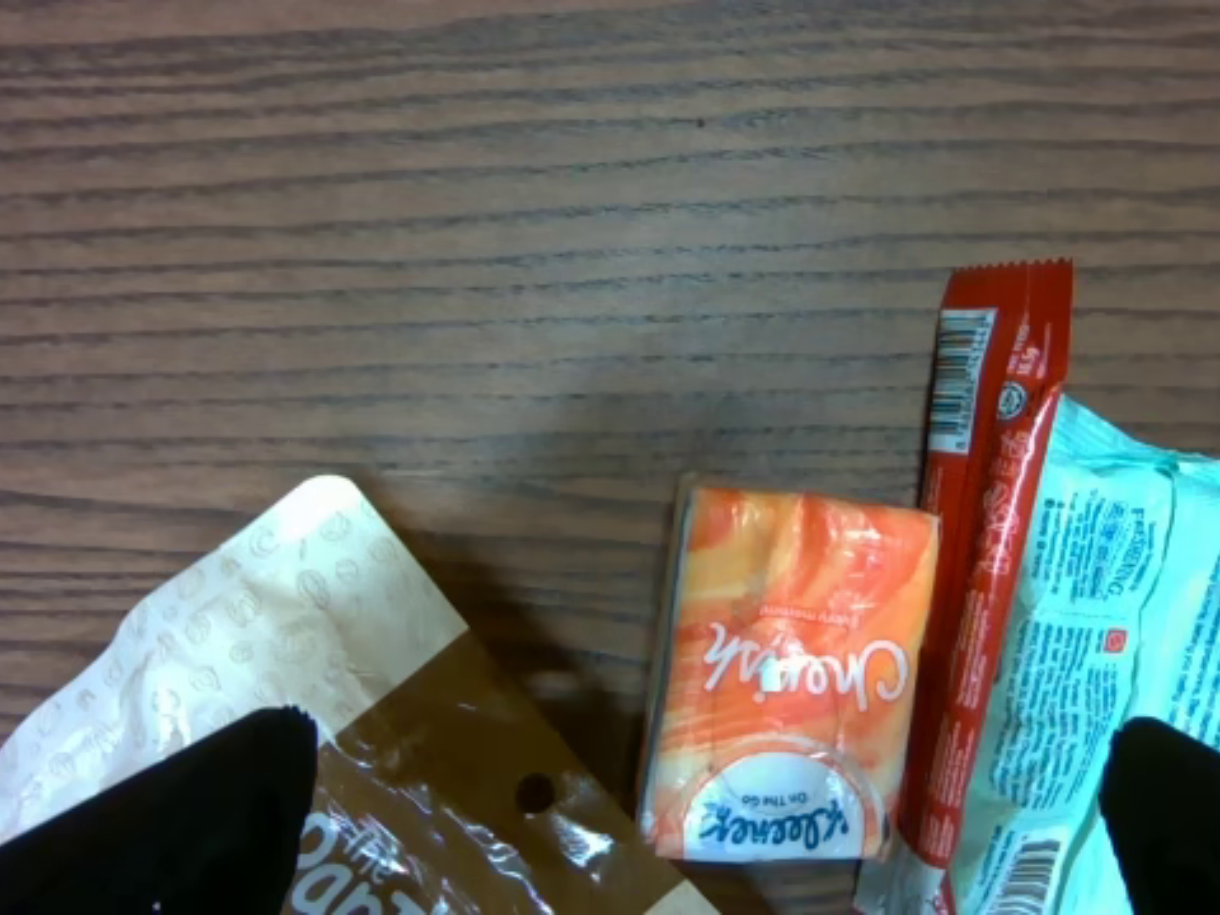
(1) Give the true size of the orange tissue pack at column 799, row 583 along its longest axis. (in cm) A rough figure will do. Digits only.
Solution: 7
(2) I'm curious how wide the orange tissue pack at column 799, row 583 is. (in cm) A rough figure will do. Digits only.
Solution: 5
